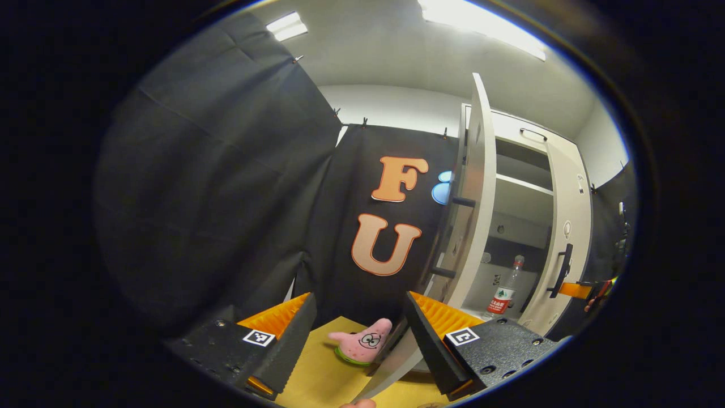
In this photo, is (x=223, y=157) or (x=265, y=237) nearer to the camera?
(x=223, y=157)

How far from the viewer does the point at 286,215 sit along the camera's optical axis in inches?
30.43

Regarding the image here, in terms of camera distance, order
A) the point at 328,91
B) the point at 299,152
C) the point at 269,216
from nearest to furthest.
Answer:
the point at 269,216, the point at 299,152, the point at 328,91

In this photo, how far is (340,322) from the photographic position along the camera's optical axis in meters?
0.786

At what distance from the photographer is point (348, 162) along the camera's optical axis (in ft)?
3.503

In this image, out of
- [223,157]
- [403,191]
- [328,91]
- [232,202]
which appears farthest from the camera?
[328,91]

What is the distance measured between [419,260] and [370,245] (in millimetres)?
259

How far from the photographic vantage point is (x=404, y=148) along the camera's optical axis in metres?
1.042

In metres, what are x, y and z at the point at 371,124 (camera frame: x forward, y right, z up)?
(1.262, 0.081, 0.722)

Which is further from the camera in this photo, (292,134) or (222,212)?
(292,134)

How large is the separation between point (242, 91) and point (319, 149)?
1.884 feet

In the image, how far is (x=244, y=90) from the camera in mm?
401

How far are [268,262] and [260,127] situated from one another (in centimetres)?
63.2

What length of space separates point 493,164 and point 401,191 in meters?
0.771

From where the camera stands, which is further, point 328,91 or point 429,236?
point 328,91

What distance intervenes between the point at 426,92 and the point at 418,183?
48.40 inches

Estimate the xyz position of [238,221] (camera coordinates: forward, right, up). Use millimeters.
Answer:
(545, -439, -60)

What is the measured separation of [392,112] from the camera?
1331 mm

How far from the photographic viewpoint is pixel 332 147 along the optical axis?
1.063m

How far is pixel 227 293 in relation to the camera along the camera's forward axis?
53.6 cm

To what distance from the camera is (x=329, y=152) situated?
1.039 meters

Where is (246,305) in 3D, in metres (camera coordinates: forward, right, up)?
(0.582, -0.516, -0.506)

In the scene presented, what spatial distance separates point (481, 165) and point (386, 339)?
0.618 m
